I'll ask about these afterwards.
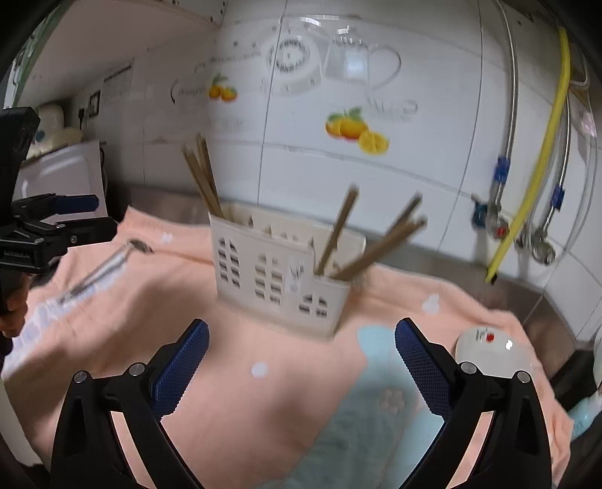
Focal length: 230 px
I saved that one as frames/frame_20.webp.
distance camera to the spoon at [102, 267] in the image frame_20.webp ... 33 cm
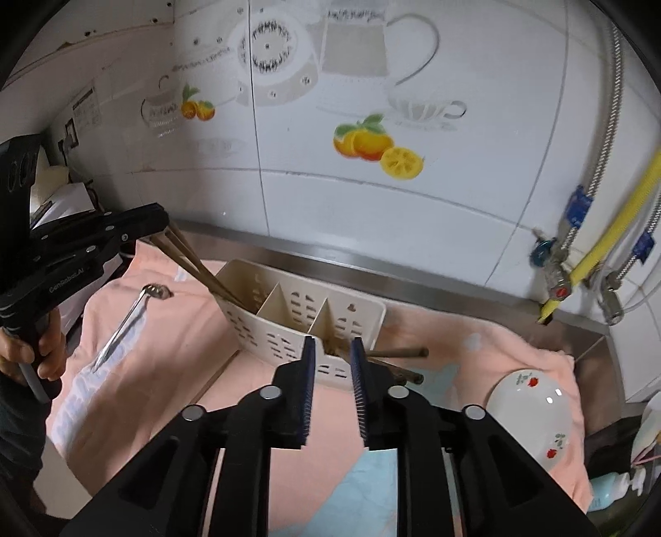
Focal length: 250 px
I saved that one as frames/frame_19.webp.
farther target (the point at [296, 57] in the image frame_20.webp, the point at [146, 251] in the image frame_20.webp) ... The point at [146, 251] in the image frame_20.webp
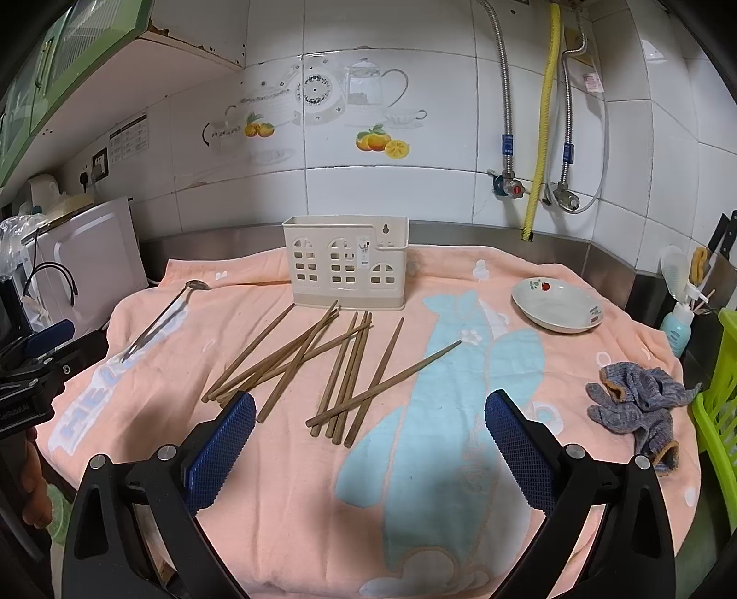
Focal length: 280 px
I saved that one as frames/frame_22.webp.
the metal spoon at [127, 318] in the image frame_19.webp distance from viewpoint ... 37 cm
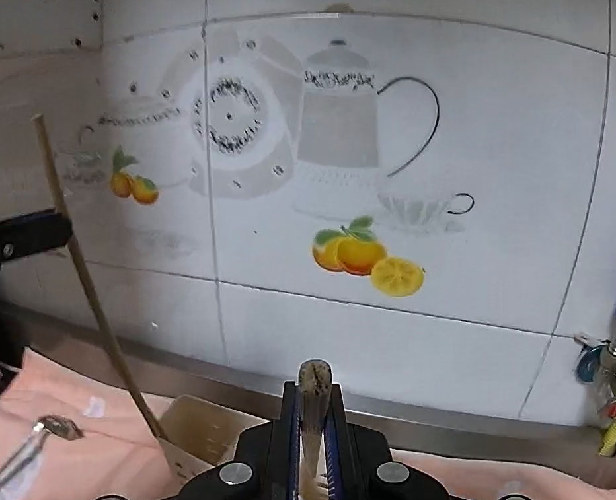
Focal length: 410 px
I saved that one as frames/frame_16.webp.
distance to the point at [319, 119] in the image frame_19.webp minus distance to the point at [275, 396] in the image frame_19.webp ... 16 cm
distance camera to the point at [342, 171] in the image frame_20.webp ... 34 cm
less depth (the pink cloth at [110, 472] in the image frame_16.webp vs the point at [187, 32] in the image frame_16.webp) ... The point at [187, 32] in the image frame_16.webp
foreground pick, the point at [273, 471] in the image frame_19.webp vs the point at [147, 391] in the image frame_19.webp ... The point at [273, 471] in the image frame_19.webp
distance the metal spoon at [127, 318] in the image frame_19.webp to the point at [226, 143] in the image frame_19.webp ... 37 cm
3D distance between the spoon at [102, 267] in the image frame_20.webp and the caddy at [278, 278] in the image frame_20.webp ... 37 cm
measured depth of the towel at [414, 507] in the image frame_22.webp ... 19 cm
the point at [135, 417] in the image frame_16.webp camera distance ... 45 cm
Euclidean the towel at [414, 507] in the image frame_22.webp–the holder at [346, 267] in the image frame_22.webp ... 34 cm
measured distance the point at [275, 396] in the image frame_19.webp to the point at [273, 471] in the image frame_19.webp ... 27 cm
